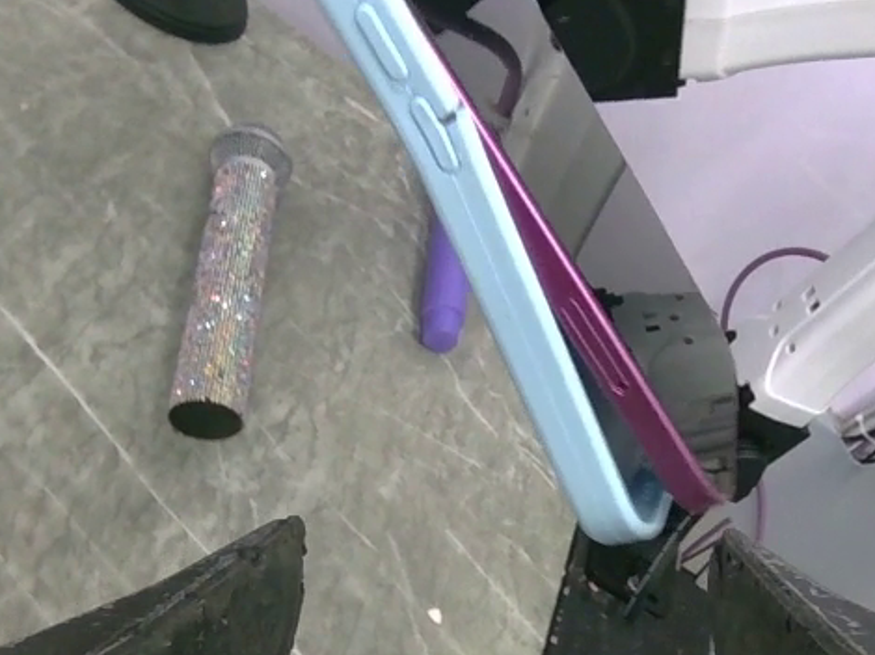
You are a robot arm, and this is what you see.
Where's the light blue case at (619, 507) relative to the claw, left or right?
That's right.

In this image, how far are the gripper's fingertips from the glitter microphone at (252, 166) (cm)?
Around 43.9 centimeters to the glitter microphone.

